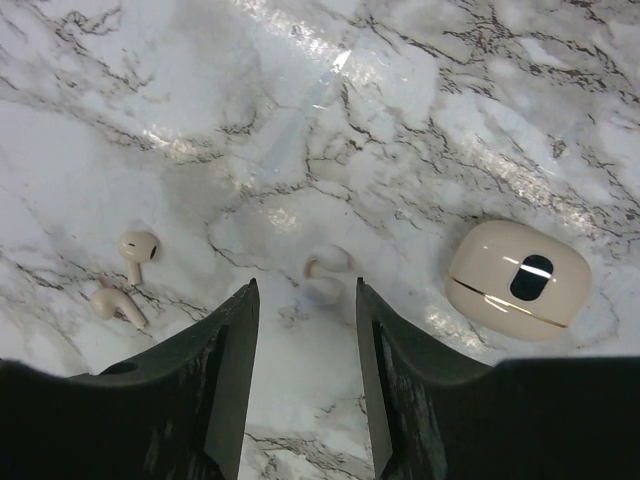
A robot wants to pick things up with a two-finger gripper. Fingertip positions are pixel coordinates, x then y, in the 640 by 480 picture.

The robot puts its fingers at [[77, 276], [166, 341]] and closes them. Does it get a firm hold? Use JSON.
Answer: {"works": true}

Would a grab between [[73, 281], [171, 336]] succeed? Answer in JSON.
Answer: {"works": true}

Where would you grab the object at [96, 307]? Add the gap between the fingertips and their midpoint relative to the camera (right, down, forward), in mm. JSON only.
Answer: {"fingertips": [[93, 321], [138, 279]], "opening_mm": 42, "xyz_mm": [-113, 32, 212]}

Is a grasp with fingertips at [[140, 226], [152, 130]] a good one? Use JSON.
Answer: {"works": false, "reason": "finger_hits_object"}

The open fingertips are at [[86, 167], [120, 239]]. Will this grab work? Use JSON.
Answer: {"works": false, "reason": "finger_hits_object"}

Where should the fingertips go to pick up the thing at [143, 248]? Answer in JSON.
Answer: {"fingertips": [[125, 209], [160, 278]]}

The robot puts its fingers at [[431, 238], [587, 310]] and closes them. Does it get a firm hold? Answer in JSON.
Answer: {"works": true}

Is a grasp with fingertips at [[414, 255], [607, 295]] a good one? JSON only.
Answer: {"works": true}

